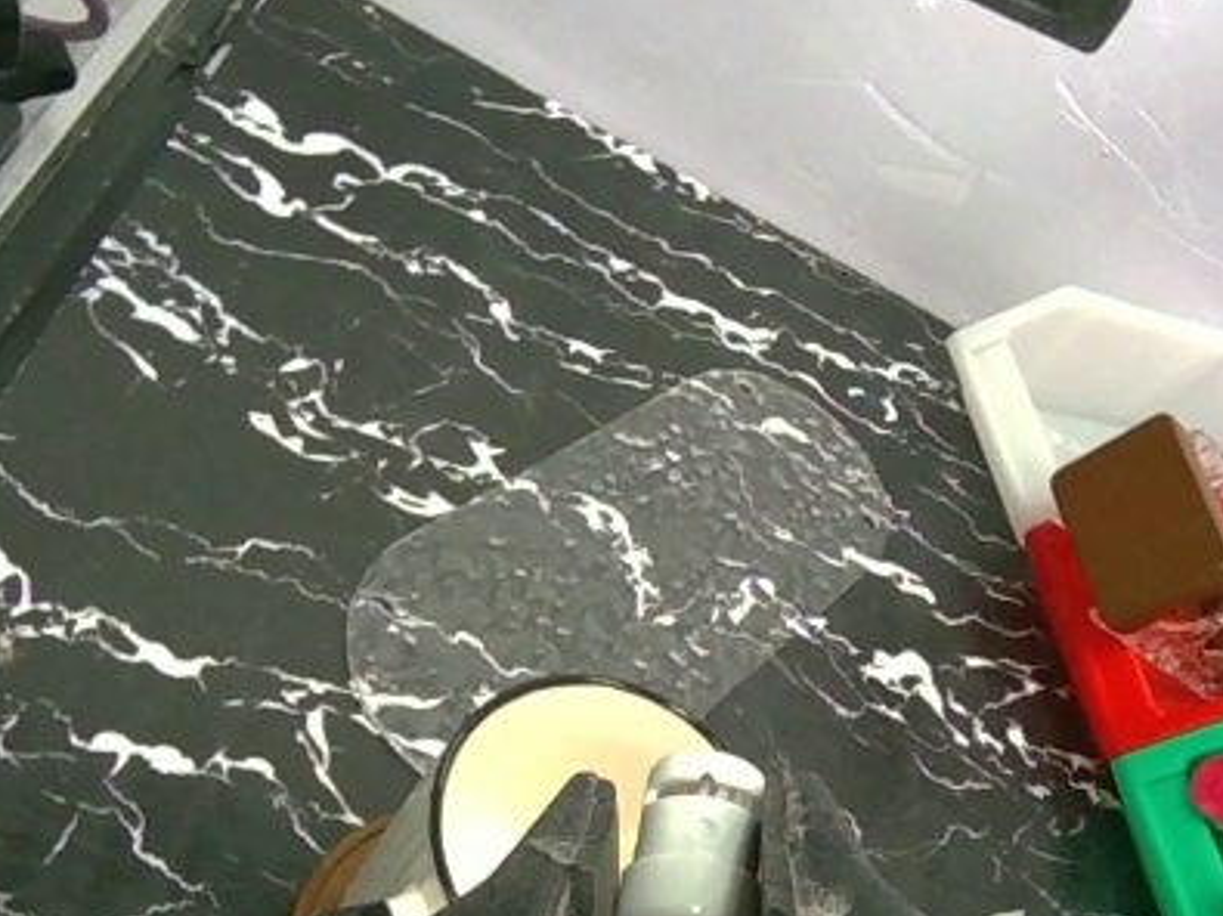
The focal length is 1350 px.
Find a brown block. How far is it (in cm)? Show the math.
Position in the image: (1137, 499)
Opposite edges: (1077, 552), (1215, 497)
Size in the image = √((1215 − 1077)² + (552 − 497)²) = 149 px
Real size ≈ 6.0 cm
Distance = focal length × real size / size in the image = 1350 × 6.0 / 149 = 54.4 cm
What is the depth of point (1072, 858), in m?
0.581
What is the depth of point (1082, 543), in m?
0.571
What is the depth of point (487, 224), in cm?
59.5
